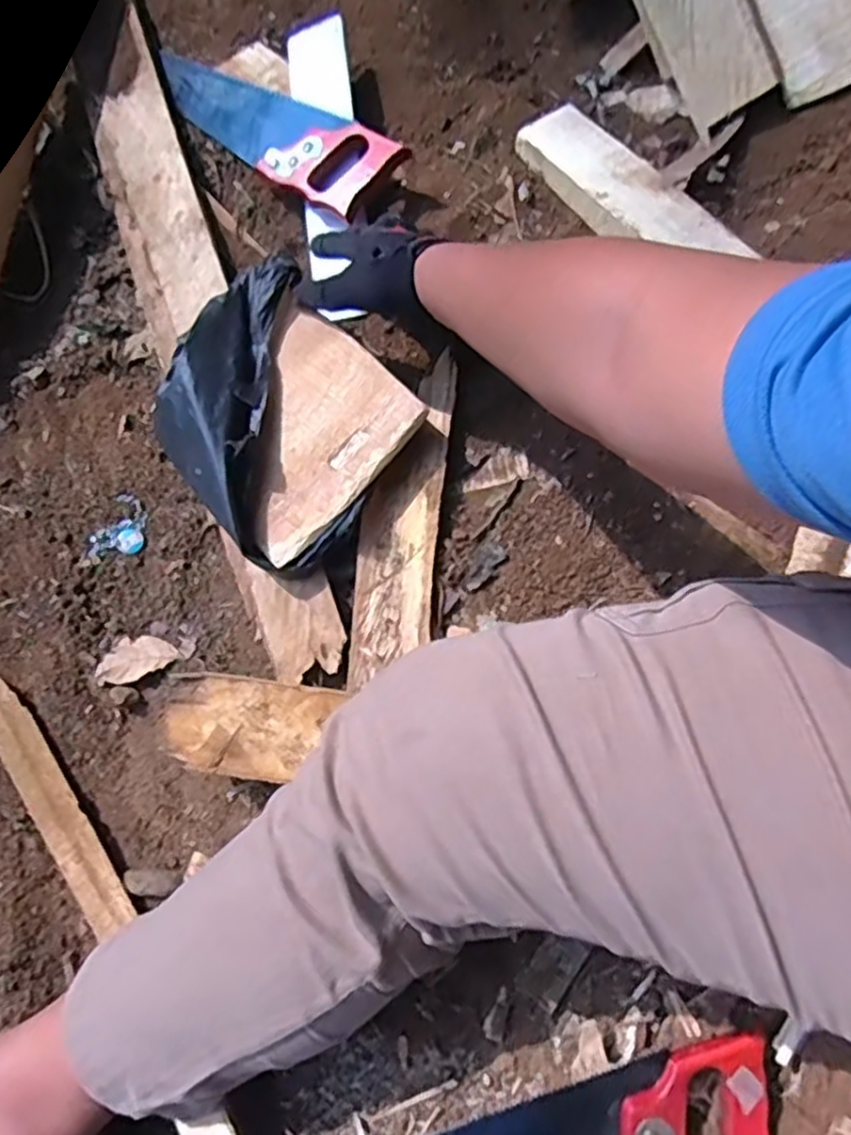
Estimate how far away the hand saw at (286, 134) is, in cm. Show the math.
Edges: (160, 50), (397, 165)
Physical size ≈ 28.3 cm
Apparent size = √((397 − 160)² + (165 − 50)²) = 263 px
Focal length ≈ 710 px
Distance from the camera = focal length × physical size ÷ apparent size = 710 × 28.3 ÷ 263 = 76.4 cm
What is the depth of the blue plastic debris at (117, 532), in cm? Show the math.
Edges: (138, 498), (93, 564)
Physical size ≈ 7.5 cm
Apparent size = √((138 − 93)² + (564 − 498)²) = 80 px
Distance from the camera = focal length × physical size ÷ apparent size = 710 × 7.5 ÷ 80 = 66.6 cm
